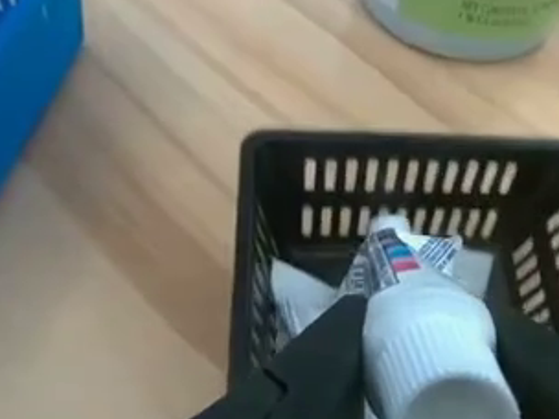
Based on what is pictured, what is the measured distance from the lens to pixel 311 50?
0.288 m

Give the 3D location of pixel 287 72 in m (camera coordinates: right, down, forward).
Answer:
(0.005, -0.064, 0.281)

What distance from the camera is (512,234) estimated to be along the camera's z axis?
211 mm

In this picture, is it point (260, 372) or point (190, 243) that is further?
point (190, 243)

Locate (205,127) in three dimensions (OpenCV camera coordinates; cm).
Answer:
(-3.1, -3.5, 26.4)

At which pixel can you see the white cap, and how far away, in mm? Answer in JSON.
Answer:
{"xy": [438, 383], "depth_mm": 73}

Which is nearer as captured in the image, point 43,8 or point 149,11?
point 43,8

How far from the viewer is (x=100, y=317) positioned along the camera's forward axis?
0.220 m

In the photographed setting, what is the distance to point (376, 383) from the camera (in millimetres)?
80

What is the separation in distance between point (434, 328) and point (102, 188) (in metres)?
0.192

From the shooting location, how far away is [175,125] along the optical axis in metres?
0.265

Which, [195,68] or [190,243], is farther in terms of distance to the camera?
[195,68]

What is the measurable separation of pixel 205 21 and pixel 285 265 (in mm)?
152

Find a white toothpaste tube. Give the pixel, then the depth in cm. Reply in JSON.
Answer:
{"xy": [407, 315], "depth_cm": 8.4}

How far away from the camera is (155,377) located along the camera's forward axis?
0.680 feet

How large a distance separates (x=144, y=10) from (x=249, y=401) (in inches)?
10.66

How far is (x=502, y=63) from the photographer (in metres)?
0.284

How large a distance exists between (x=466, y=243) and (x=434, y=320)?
0.477 ft

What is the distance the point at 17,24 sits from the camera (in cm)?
21.4
